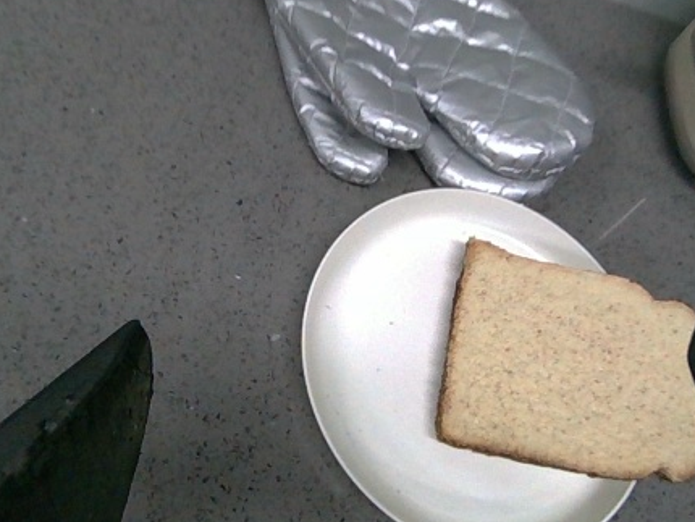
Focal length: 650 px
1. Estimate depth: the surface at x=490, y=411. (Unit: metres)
Roughly 0.31 metres from the viewpoint.
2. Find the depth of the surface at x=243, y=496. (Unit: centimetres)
28 centimetres, roughly.
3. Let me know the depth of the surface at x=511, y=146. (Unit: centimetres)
About 36 centimetres from the camera.
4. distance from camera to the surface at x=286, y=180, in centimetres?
It's roughly 36 centimetres from the lens.
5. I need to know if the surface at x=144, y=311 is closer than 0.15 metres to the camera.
no
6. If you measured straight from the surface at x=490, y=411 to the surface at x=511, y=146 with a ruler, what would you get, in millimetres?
roughly 146 millimetres
